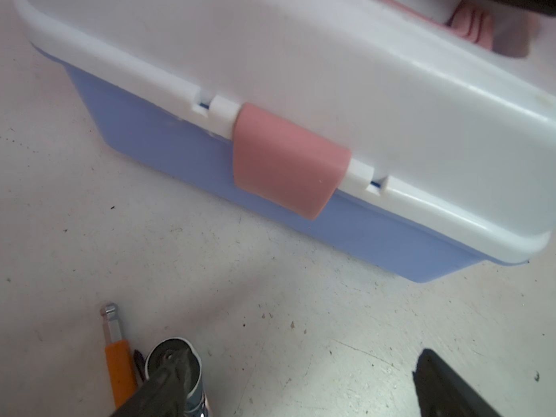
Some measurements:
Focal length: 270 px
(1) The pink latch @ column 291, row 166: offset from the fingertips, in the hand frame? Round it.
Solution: Shift 0 cm left, 6 cm up and 4 cm forward.
